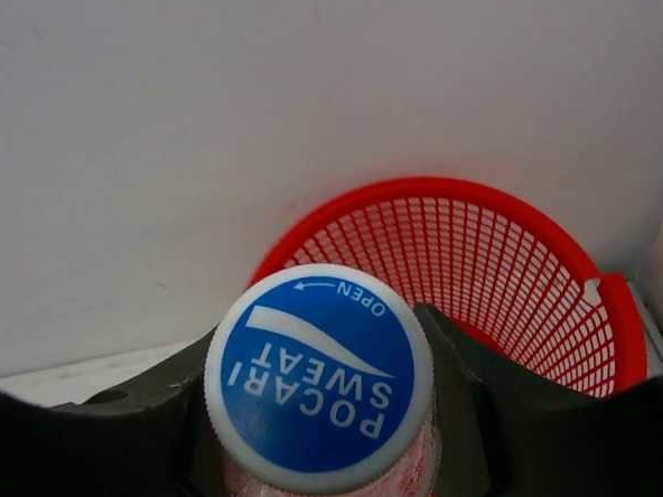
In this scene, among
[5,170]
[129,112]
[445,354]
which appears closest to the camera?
[445,354]

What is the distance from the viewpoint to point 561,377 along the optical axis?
322 millimetres

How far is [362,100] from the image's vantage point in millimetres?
291

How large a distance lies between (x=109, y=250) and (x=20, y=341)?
0.247 metres

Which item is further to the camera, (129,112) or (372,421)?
(129,112)

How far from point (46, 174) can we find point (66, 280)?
15.7 centimetres

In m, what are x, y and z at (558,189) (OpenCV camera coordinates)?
(0.201, -0.052, 0.384)

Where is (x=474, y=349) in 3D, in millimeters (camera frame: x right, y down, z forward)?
(32, 23, 99)

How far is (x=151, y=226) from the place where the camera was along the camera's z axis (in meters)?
0.385

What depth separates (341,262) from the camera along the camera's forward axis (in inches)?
14.79

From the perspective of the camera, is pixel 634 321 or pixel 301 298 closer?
pixel 301 298

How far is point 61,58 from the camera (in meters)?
0.253

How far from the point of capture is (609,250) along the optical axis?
0.475 m

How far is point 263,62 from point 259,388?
23.3 cm

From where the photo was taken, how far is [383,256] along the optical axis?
39.0 cm

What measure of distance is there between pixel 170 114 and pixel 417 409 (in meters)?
0.272

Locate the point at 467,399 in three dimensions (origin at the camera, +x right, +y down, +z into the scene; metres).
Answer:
(0.025, 0.027, 0.079)

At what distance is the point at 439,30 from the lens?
255mm

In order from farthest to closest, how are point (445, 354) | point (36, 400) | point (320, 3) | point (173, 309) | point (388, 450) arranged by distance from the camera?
point (36, 400), point (173, 309), point (320, 3), point (445, 354), point (388, 450)

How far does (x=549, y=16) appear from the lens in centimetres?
25.3

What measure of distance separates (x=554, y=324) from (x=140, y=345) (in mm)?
491

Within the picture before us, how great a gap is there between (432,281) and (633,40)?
239 millimetres

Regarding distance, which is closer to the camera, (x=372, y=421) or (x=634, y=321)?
(x=372, y=421)
